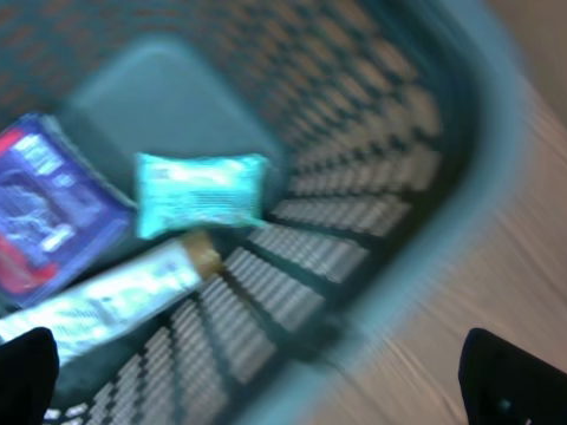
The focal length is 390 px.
Query: What distance separates pixel [160, 26] from the camera? A rough figure will do. Reply in plain English.
Result: In camera coordinates, pixel [160, 26] has a depth of 379 millimetres.
Query: How far away from the viewer does pixel [258, 93] sit? A rough figure will do. Reply in plain English.
Result: The photo places pixel [258, 93] at a depth of 374 millimetres.
Query: which is nearer, pixel [516, 340] or pixel [551, 398]
Reply in plain English.
Result: Comparing how far pixel [516, 340] and pixel [551, 398] are from the camera, the nearer is pixel [551, 398].
